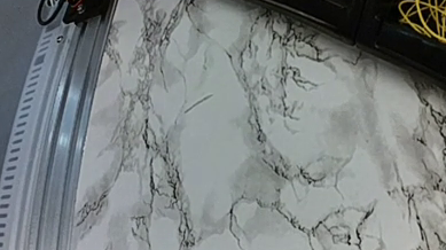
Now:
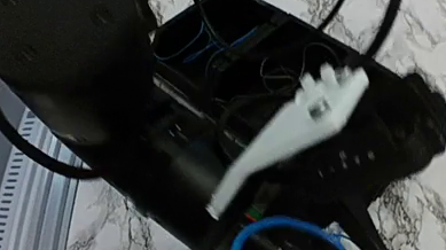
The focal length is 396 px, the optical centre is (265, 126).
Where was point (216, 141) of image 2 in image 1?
moved
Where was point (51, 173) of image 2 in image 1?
[58, 122]
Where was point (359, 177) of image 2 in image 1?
moved
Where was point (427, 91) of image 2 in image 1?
moved
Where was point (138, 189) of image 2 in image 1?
moved
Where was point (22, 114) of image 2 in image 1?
[30, 63]
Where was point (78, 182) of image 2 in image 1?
[88, 125]
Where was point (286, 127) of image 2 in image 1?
moved
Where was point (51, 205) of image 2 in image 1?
[57, 162]
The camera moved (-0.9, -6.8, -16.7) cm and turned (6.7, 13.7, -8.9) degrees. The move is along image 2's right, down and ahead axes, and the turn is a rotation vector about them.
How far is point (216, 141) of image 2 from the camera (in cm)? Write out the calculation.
Match in image 1: it moved, so can't triangulate
Estimated depth ≈ 18.4 cm
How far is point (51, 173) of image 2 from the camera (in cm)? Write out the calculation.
Match in image 1: (58, 122)
Lens distortion: too large to triangulate
Estimated depth ≈ 48.5 cm
